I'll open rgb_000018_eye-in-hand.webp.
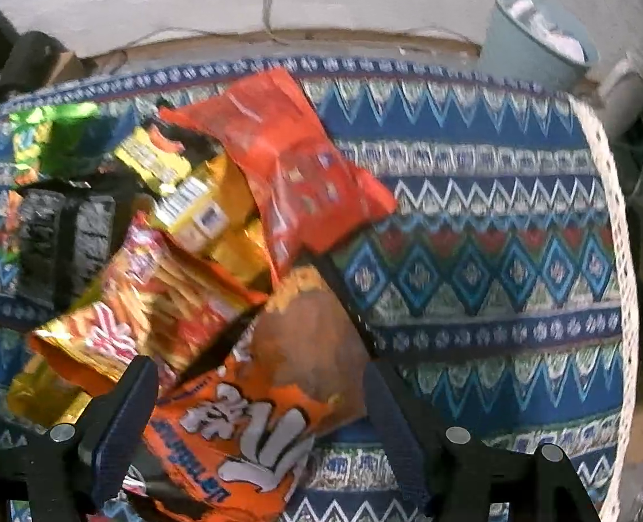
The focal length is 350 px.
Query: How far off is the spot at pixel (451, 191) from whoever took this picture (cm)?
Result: Estimated at 22.7 centimeters.
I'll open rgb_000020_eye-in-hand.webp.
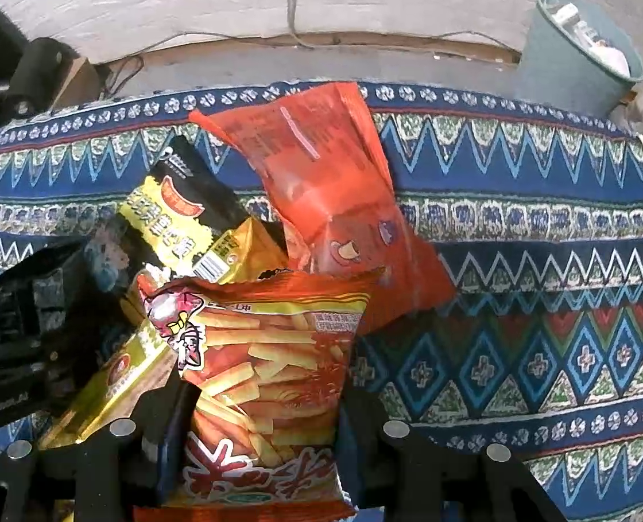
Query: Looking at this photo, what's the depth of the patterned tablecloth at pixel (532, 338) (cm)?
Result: Estimated at 16.9 centimeters.
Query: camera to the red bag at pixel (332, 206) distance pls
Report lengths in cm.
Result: Roughly 13.5 centimeters.
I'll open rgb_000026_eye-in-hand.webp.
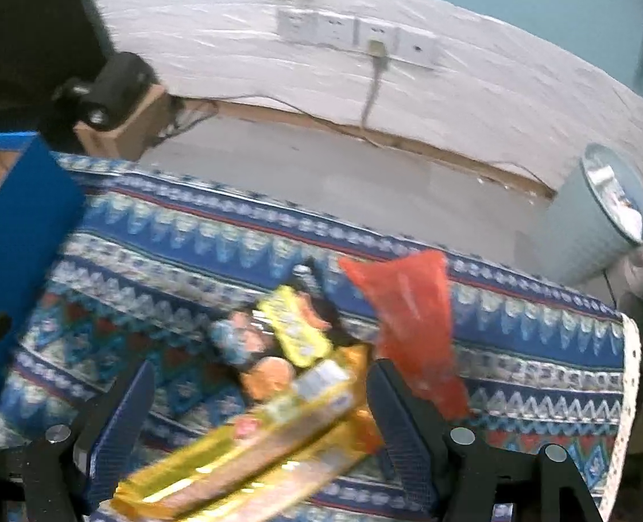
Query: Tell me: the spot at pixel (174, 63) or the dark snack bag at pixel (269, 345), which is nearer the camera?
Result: Pretty sure it's the dark snack bag at pixel (269, 345).
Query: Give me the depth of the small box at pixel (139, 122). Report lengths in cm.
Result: About 74.4 centimeters from the camera.
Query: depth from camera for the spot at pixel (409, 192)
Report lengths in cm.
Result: 78.1 centimeters.
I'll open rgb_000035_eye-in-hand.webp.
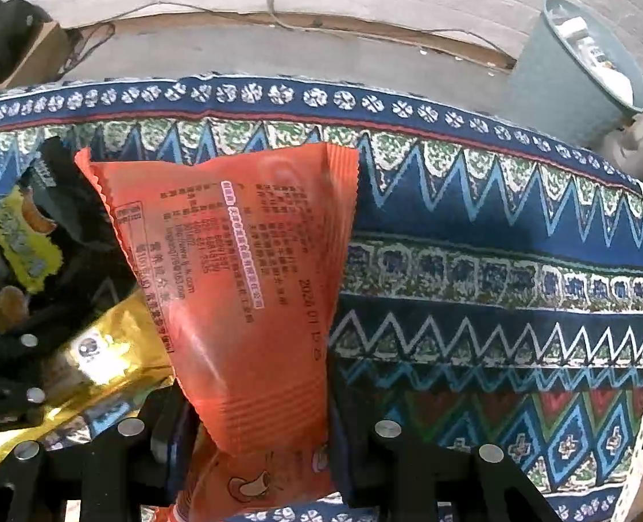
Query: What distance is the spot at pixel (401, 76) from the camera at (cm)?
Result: About 60.6 centimeters from the camera.
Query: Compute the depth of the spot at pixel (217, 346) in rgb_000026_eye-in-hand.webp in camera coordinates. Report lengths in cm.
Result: 24.7 centimeters, roughly.
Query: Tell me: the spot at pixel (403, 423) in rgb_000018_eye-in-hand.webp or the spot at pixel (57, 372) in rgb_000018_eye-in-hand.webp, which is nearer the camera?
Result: The spot at pixel (403, 423) in rgb_000018_eye-in-hand.webp, by the look of it.
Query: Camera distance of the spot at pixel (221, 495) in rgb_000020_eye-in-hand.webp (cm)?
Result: That's 7.2 centimeters.
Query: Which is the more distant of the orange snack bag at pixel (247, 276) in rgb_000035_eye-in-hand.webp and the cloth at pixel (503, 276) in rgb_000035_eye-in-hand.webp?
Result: The cloth lies farther out.
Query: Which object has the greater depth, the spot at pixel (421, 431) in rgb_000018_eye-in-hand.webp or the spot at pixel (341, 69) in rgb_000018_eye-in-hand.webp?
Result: It's the spot at pixel (341, 69) in rgb_000018_eye-in-hand.webp.
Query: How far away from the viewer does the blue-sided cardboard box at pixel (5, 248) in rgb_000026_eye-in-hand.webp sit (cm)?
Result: Looks like 21.0 centimeters.
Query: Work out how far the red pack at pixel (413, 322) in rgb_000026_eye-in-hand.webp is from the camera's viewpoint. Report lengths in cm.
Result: About 22.9 centimeters.
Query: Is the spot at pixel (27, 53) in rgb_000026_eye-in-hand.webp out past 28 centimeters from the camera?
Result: Yes
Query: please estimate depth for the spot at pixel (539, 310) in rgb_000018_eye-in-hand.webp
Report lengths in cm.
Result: Somewhere near 19.9 centimeters.
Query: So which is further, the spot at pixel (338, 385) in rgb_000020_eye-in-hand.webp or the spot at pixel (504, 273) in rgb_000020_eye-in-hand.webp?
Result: the spot at pixel (504, 273) in rgb_000020_eye-in-hand.webp
